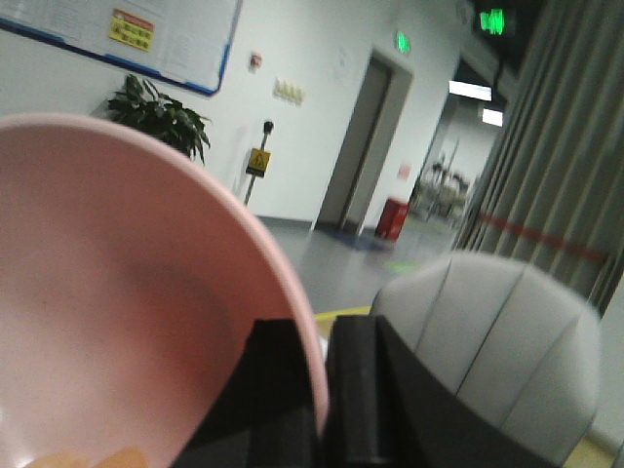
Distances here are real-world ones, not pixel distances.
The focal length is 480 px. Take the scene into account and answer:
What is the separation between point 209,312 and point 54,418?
5.7 centimetres

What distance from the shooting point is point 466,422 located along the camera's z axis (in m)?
0.076

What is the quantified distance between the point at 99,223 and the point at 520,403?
103.7 cm

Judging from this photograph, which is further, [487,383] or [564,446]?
[487,383]

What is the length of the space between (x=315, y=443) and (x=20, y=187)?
9.9 centimetres

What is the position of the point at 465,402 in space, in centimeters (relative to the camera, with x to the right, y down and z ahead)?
(34.7, 39.8, 107.3)

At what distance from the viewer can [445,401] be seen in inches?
3.22

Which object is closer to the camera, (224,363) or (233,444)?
(233,444)

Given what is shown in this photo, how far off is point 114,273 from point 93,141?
0.179 feet

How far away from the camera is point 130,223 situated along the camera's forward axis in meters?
0.143

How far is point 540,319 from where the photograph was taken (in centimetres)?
102.3

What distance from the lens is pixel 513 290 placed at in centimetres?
109.3

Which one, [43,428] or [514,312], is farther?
[514,312]

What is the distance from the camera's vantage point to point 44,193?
129mm

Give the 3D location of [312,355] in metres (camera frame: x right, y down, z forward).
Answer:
(0.001, 0.026, 0.096)

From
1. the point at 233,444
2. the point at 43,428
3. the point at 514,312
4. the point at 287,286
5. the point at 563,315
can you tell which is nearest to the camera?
the point at 233,444

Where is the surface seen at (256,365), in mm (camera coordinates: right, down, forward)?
(-10, 29, 97)

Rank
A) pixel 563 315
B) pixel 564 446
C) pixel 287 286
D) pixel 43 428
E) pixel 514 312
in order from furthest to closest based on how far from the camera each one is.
pixel 514 312 > pixel 563 315 > pixel 564 446 > pixel 43 428 > pixel 287 286

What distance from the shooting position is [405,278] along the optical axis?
112.4cm

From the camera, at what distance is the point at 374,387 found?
90 mm

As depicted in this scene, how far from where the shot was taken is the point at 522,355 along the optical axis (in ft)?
3.339

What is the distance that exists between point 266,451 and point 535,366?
1056mm

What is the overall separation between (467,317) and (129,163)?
1.091m
